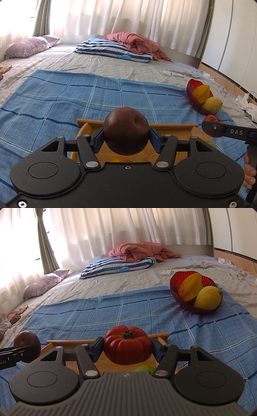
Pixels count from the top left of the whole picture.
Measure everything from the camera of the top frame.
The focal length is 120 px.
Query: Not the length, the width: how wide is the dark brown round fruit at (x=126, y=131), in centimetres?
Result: 5.1
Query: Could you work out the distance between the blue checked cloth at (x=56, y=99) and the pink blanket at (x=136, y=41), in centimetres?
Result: 85.8
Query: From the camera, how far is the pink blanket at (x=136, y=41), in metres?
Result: 0.952
